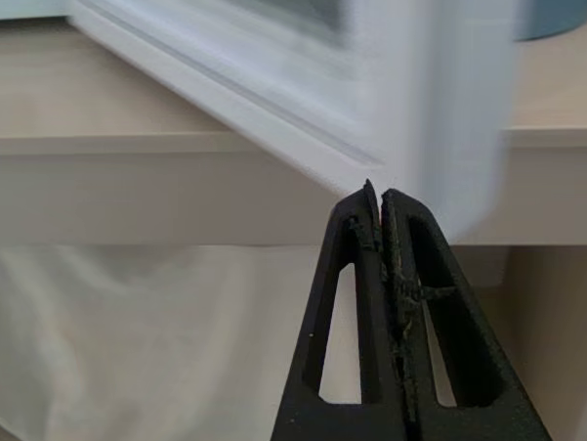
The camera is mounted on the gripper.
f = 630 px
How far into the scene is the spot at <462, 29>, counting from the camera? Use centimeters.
Approx. 22 centimeters

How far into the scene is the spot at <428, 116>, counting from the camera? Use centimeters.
Approx. 23 centimeters

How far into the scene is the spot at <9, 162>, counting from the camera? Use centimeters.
Approx. 44 centimeters

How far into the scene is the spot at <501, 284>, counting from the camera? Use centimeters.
Approx. 94 centimeters

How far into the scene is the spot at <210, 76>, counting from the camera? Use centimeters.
Approx. 37 centimeters

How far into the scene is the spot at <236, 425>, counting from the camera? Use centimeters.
Approx. 72 centimeters

